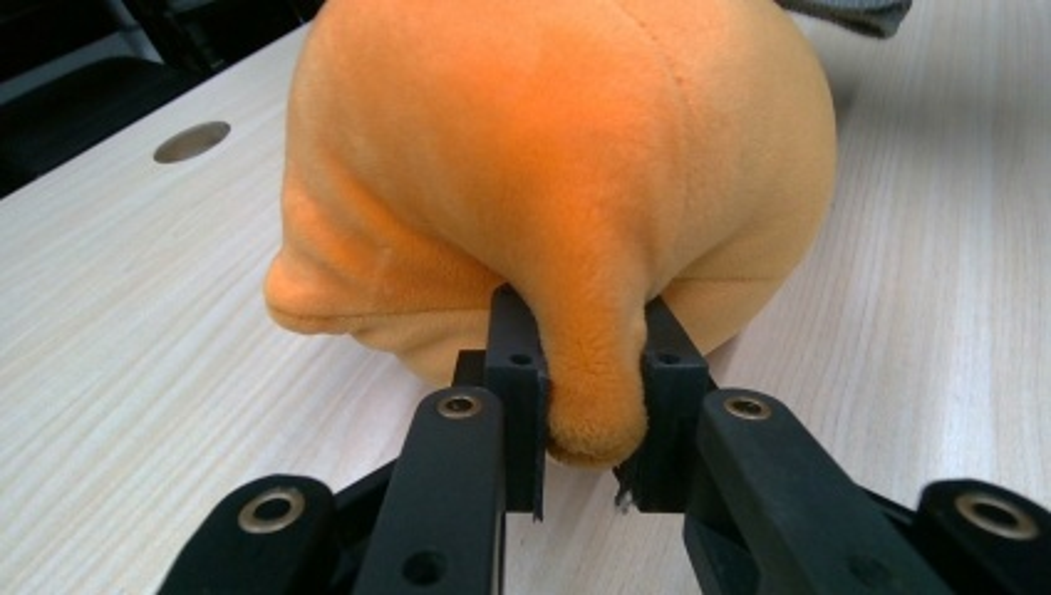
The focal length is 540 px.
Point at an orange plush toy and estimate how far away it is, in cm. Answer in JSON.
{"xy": [558, 162], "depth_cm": 7.6}
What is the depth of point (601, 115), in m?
0.089
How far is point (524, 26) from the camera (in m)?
0.091
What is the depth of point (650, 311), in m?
0.093
